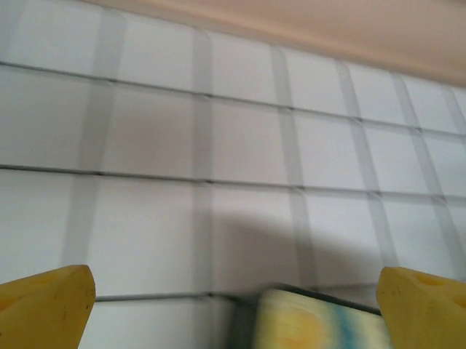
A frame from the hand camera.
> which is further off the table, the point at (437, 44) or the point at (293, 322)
The point at (293, 322) is higher.
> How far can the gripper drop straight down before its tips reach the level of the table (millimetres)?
The drop is 156mm.
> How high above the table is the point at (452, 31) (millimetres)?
It's 59mm up.
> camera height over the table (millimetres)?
It's 251mm up.
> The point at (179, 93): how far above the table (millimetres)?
It's 0mm up.
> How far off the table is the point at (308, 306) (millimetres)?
It's 87mm up.
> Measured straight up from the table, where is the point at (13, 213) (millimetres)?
It's 0mm up.
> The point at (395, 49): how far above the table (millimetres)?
Its height is 16mm.
